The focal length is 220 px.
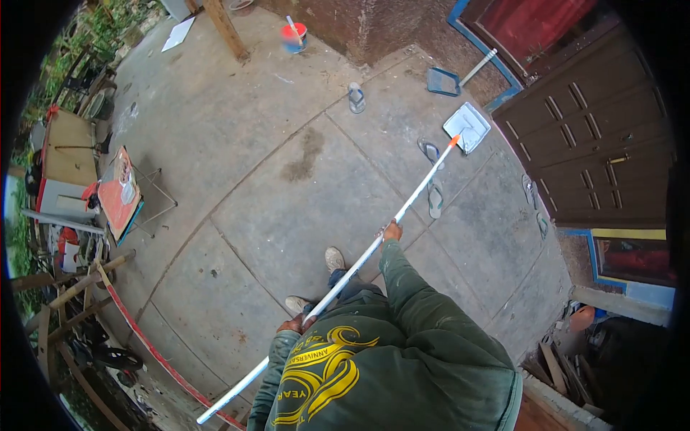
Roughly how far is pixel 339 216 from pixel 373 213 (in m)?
0.204

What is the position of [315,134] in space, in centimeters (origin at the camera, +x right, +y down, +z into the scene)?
(-17.8, -51.4, 130.6)

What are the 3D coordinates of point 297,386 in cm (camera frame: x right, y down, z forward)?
(-7.2, 26.3, 26.5)

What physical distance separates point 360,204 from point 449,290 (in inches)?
33.40

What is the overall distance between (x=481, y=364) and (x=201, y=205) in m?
1.575

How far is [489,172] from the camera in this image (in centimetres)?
136.5

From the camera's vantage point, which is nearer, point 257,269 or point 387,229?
point 387,229

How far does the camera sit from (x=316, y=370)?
0.971 feet

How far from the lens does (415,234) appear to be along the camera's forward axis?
1315 mm

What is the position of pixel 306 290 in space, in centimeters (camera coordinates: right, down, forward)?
(-23.0, 44.5, 128.8)

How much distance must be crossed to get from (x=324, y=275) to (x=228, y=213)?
723mm

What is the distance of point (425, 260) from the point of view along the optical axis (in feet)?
4.346

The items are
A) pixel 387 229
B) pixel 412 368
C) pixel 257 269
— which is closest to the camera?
pixel 412 368

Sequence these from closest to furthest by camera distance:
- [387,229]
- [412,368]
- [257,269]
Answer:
[412,368] < [387,229] < [257,269]

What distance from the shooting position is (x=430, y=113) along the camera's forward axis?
4.409 ft

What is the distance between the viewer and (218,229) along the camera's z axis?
126.8cm

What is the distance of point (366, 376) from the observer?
0.229m

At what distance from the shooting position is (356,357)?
0.267 meters

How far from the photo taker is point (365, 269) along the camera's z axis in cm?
135.1

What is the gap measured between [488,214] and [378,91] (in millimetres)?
1153

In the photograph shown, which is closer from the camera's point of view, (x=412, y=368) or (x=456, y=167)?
(x=412, y=368)

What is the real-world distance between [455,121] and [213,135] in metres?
1.701
